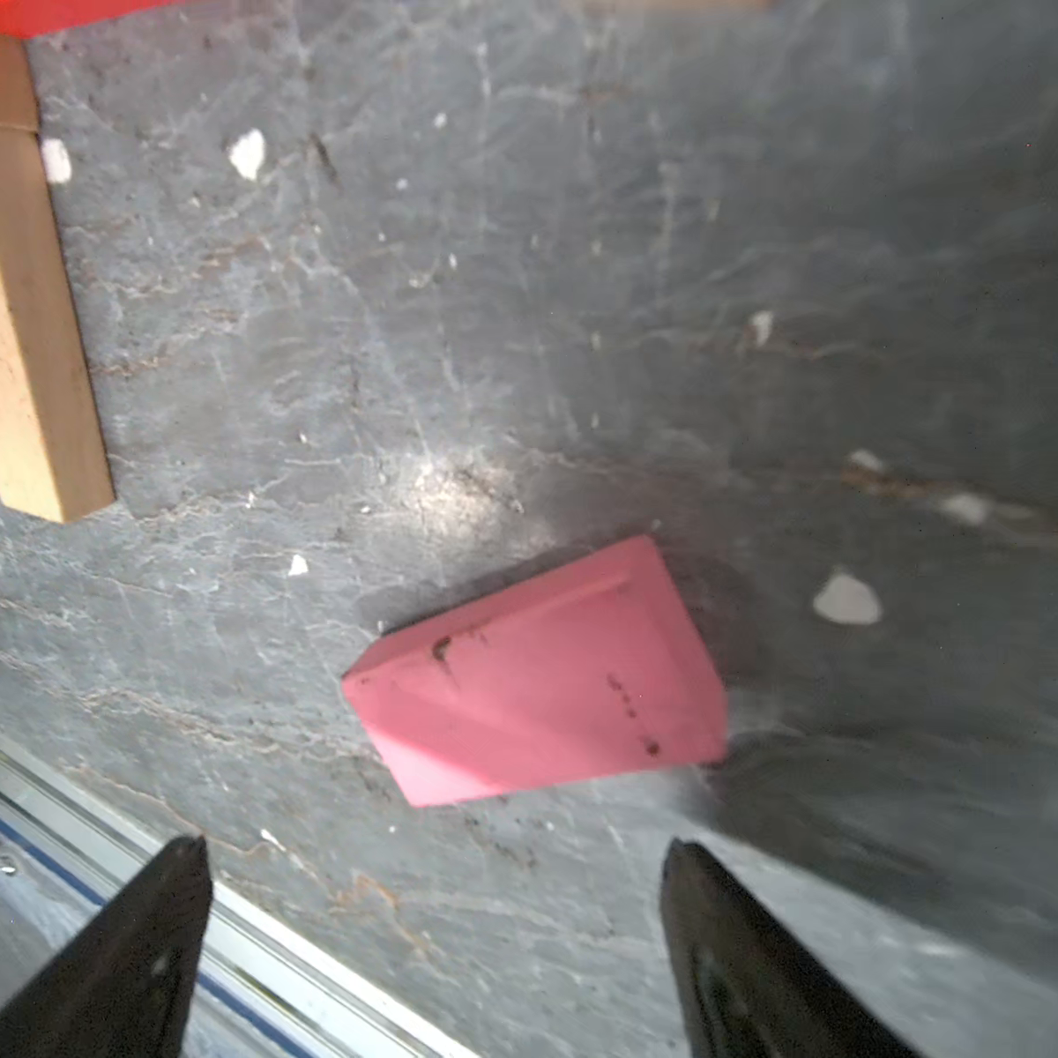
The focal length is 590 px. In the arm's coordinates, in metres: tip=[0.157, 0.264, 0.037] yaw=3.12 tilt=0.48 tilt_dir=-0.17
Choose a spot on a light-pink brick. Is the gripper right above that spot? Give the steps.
Light-pink brick: at (534, 677)
Where the gripper would land: (482, 806)
Error right in the image ≈ 0.007 m
Error up in the image ≈ 0.028 m
Image right, in the arm's axes = (cos(yaw), sin(yaw)) = (cos(3.12), sin(3.12)) = (-1.000, 0.022)
Image up, in the arm's axes = (-sin(yaw), cos(yaw)) = (-0.022, -1.000)
Move = error right × image right + error up × image up = 0.007 × (-1.000, 0.022) + 0.028 × (-0.022, -1.000) = (-0.008, -0.028) m
Goal = tip + move = (0.157, 0.264) + (-0.008, -0.028) = (0.149, 0.236) m
Length of the move = √((-0.008)² + (-0.028)²) = 0.029 m
Lined up (within 0.02 m)? 0.029 ≥ 0.02, so no
